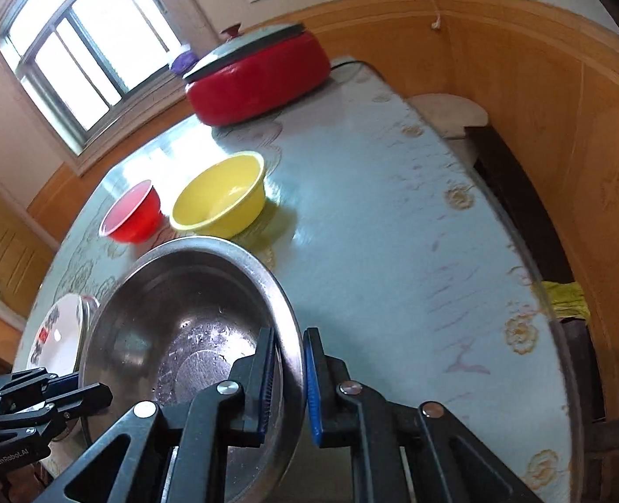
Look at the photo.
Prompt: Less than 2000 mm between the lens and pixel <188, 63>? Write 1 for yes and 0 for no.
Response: 1

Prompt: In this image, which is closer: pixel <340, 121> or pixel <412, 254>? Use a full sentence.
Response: Of pixel <412, 254> and pixel <340, 121>, the one nearer the lens is pixel <412, 254>.

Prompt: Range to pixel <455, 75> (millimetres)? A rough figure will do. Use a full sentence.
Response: The z-distance from the camera to pixel <455, 75> is 1132 mm.

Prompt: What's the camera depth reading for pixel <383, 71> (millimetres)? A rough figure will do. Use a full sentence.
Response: Pixel <383, 71> appears at a camera distance of 1161 mm.

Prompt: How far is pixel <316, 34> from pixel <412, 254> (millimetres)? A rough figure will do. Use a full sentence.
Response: The direct distance between pixel <316, 34> and pixel <412, 254> works out to 1349 mm.

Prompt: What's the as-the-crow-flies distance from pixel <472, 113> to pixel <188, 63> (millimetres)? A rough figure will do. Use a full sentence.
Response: The vector from pixel <472, 113> to pixel <188, 63> has a length of 1431 mm.

